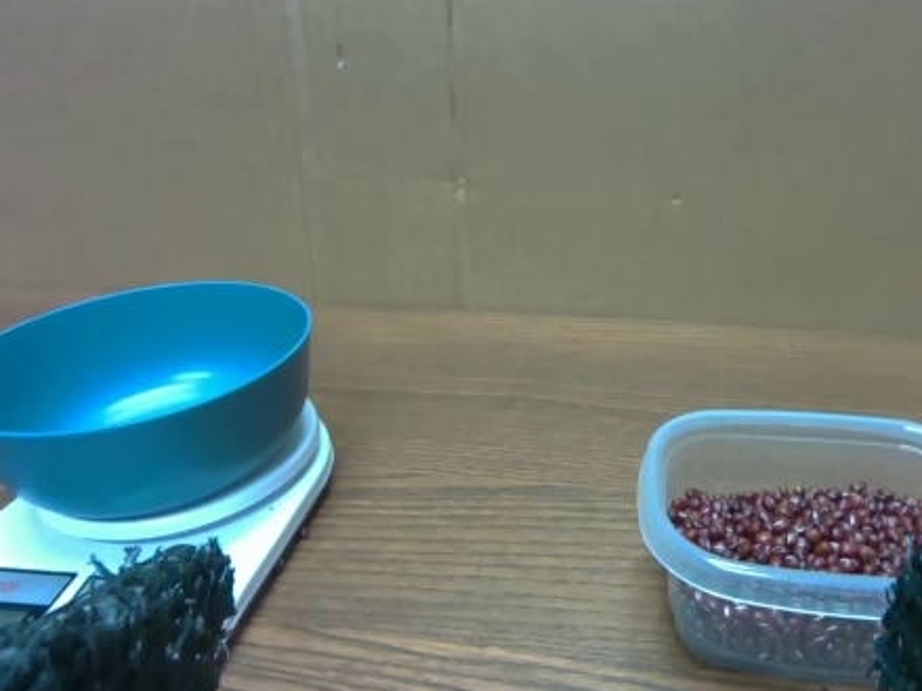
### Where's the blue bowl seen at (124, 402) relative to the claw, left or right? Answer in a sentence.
Relative to the gripper, the blue bowl seen at (124, 402) is on the left.

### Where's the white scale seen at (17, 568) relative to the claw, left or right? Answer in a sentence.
Relative to the gripper, the white scale seen at (17, 568) is on the left.

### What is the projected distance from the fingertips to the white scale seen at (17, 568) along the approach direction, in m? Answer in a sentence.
The forward distance from the fingertips along the gripper's axis to the white scale seen at (17, 568) is 0.169 m.

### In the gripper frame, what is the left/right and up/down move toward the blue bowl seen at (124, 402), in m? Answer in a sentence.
To center the blue bowl seen at (124, 402) on the tool axis, the gripper moves 0.264 m to the left and 0.134 m down.

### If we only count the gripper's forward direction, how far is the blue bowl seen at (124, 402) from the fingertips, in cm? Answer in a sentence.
The approach depth from the fingertips to the blue bowl seen at (124, 402) is about 27.6 cm.

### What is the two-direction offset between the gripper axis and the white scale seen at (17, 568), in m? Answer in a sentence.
The alignment correction needed for the white scale seen at (17, 568) in the gripper's frame is 0.258 m to the left and 0.161 m down.

